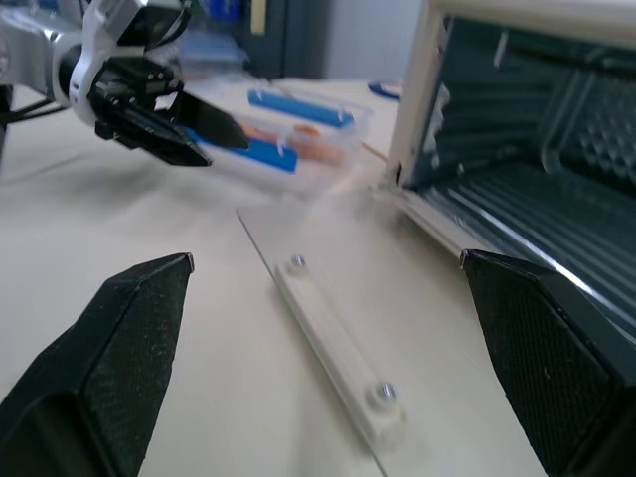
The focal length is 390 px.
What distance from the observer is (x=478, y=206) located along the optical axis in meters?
0.331

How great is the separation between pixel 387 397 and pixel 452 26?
0.816 ft

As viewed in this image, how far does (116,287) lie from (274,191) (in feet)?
1.046

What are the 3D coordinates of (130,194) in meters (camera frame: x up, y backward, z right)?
(0.039, -0.355, -0.165)

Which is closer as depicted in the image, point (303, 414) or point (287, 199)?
point (303, 414)

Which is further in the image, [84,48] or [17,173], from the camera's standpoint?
[17,173]

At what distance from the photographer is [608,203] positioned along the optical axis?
0.344 meters

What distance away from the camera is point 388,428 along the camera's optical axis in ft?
0.613

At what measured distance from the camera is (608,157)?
0.355 meters

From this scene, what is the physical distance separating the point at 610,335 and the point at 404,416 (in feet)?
0.493

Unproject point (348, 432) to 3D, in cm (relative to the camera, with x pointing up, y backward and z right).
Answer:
(-9.4, -18.7, 1.7)

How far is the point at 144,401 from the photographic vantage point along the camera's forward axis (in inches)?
2.79

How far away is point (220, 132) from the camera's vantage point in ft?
1.113

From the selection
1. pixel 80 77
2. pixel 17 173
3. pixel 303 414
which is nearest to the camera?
pixel 303 414

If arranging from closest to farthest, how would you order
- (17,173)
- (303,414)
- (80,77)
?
(303,414), (80,77), (17,173)

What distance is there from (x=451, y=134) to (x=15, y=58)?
0.353m

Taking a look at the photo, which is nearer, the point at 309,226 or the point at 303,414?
the point at 303,414

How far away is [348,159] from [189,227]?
0.225m

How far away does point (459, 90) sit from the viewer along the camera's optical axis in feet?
1.031

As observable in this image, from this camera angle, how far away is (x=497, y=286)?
8.4 cm

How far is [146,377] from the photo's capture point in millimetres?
72

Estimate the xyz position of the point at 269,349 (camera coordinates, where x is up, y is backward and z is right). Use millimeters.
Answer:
(-64, -223, -24)

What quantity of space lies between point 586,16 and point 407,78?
5.01 inches
